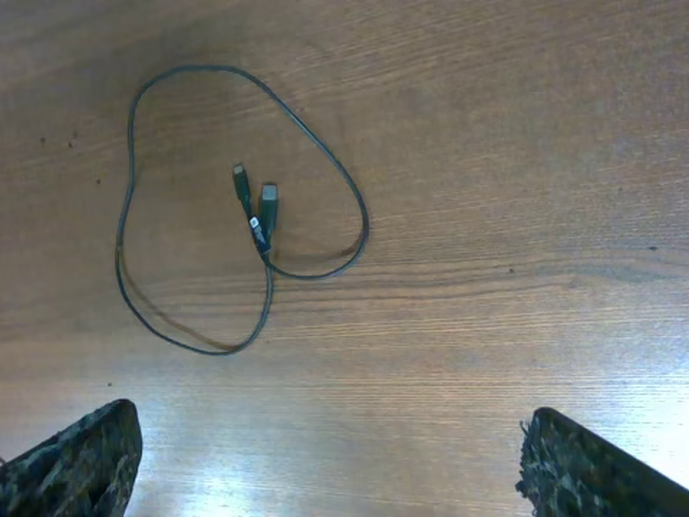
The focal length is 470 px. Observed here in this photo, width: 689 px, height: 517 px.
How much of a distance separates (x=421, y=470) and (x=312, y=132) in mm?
299

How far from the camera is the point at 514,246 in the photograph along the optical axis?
0.351 meters

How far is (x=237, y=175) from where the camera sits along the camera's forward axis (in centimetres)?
41.6

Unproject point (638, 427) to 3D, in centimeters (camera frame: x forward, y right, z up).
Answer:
(33.8, 21.2, -12.2)

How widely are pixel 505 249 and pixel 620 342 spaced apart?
103 mm

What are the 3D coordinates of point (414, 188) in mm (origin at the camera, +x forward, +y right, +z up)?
(371, 55, 55)

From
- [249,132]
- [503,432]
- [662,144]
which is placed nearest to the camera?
[662,144]

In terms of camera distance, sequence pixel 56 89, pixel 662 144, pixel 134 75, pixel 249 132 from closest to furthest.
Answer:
pixel 662 144 < pixel 249 132 < pixel 134 75 < pixel 56 89

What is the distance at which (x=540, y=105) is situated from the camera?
0.336m

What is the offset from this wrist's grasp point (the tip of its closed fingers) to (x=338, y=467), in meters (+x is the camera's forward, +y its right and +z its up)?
(0.322, -0.004, -0.153)

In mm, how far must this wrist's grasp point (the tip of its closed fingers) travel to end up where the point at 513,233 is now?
291

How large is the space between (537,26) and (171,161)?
0.329 metres

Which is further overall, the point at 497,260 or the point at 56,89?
the point at 56,89

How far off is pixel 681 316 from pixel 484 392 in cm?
14.6

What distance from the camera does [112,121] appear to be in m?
0.457

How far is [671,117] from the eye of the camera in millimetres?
312

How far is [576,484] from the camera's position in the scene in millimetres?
76

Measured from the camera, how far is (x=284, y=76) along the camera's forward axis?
0.395m

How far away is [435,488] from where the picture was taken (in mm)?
390

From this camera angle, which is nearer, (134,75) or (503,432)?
(503,432)

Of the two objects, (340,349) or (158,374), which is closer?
(340,349)

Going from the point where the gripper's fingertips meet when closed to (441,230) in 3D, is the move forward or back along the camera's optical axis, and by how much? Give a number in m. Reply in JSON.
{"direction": "forward", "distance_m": 0.272}

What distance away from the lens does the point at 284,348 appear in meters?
0.421

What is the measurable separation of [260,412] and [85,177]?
0.299 metres

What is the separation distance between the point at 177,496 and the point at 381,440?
0.238 metres

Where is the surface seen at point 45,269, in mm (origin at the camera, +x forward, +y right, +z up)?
(505, -330, -12)

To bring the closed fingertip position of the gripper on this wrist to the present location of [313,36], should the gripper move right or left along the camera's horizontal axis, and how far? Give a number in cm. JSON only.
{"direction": "left", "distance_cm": 2.4}
